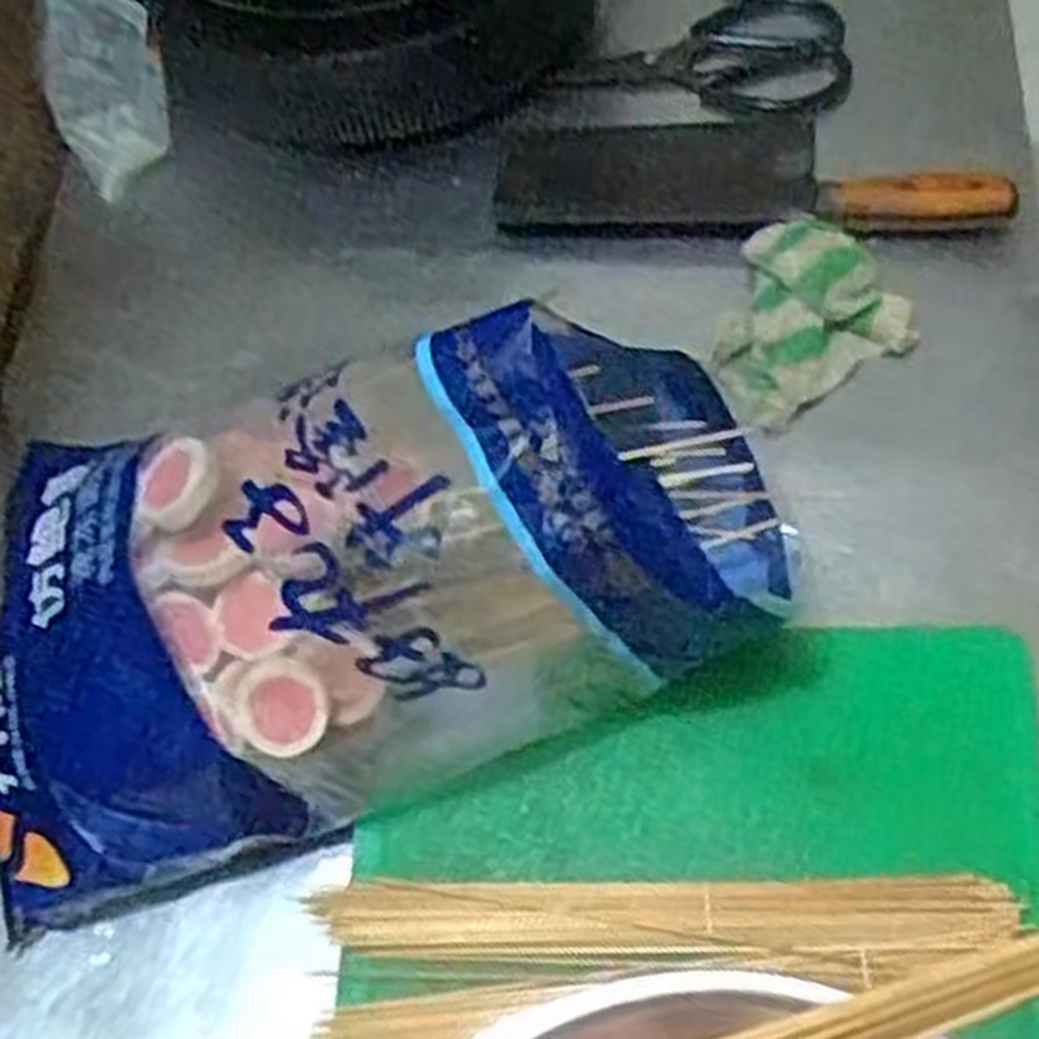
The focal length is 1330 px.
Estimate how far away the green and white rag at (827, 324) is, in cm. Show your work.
Endpoints: (709, 368), (878, 265)
Real size ~ 11.2 cm
Size in the image = sqrt((878 - 709)**2 + (368 - 265)**2) = 198 px
Depth = focal length * real size / size in the image = 1330 * 11.2 / 198 = 75.2 cm
